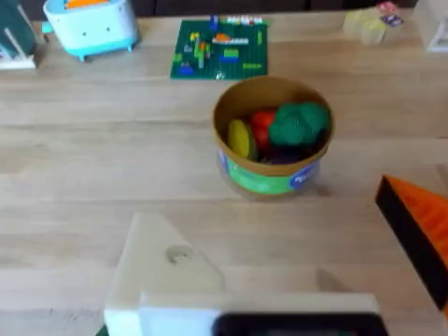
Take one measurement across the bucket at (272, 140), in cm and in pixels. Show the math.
Physical size ≈ 14.9 cm
Edges: (273, 77), (273, 195)
Apparent size = 195 - 77 = 118 px
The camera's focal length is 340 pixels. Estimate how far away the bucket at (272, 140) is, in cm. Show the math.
Distance = focal length * physical size / apparent size = 340 * 14.9 / 118 = 42.9 cm
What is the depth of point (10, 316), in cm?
39.8
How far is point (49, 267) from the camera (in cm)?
42.2
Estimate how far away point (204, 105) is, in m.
0.55
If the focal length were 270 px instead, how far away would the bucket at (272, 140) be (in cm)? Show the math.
Distance = focal length * physical size / apparent size = 270 * 14.9 / 118 = 34.1 cm
